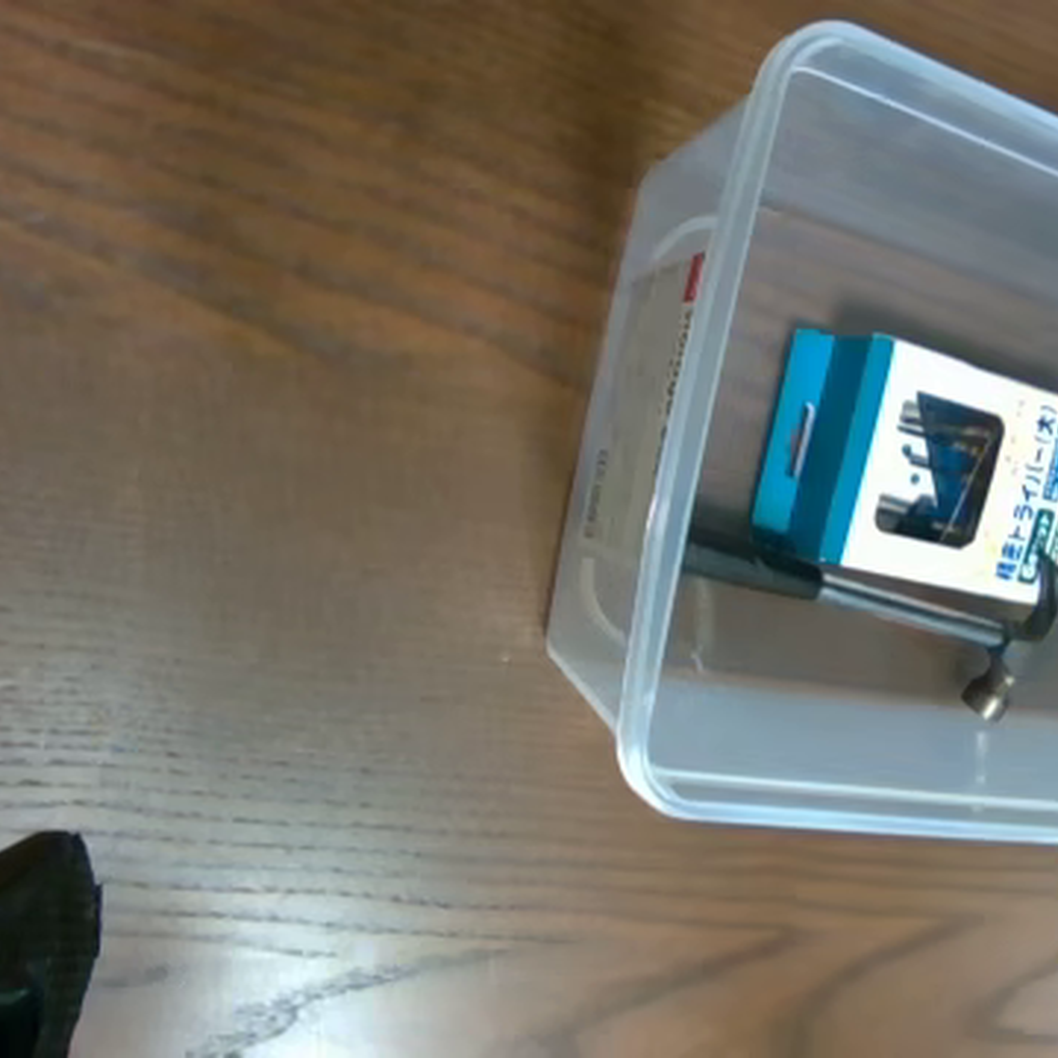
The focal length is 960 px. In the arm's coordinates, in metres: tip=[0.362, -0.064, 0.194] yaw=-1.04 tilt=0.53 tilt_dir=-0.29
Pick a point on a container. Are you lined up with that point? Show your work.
Container: at (886, 204)
Going straight down, the gripper lands at: (342, 576)
Error right in the picture ~ 0.173 m
Error up in the picture ~ 0.119 m
Picture right, in the arm's axes = (cos(yaw), sin(yaw)) = (cos(-1.04), sin(-1.04)) = (0.506, -0.862)
Picture up, in the arm's axes = (-sin(yaw), cos(yaw)) = (0.862, 0.506)
Move = error right * picture right + error up * picture up = 0.173 * (0.506, -0.862) + 0.119 * (0.862, 0.506) = (0.190, -0.089) m
Target = tip + move = (0.362, -0.064) + (0.190, -0.089) = (0.552, -0.153) m
Length of the move = sqrt(0.190**2 + (-0.089)**2) = 0.210 m
Lined up (within 0.02 m)? 0.210 >= 0.02, so no
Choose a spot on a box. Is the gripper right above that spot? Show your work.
Box: at (944, 471)
Going straight down, the gripper lands at: (342, 576)
Error right in the picture ~ 0.192 m
Error up in the picture ~ 0.031 m
Picture right, in the arm's axes = (cos(yaw), sin(yaw)) = (cos(-1.04), sin(-1.04)) = (0.506, -0.862)
Picture up, in the arm's axes = (-sin(yaw), cos(yaw)) = (0.862, 0.506)
Move = error right * picture right + error up * picture up = 0.192 * (0.506, -0.862) + 0.031 * (0.862, 0.506) = (0.124, -0.150) m
Target = tip + move = (0.362, -0.064) + (0.124, -0.150) = (0.486, -0.214) m
Length of the move = sqrt(0.124**2 + (-0.150)**2) = 0.195 m
Lined up (within 0.02 m)? 0.195 >= 0.02, so no
